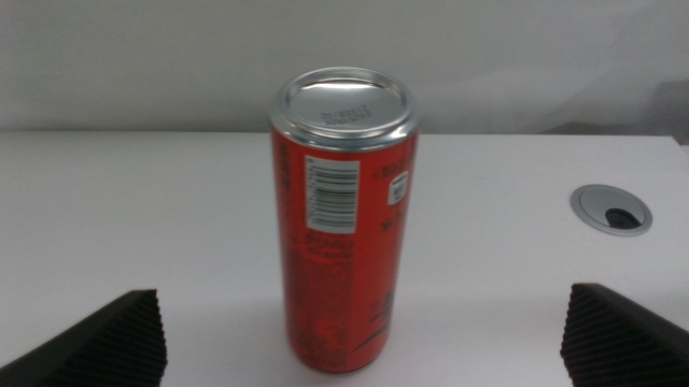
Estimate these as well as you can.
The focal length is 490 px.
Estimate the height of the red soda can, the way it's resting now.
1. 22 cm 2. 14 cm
2.
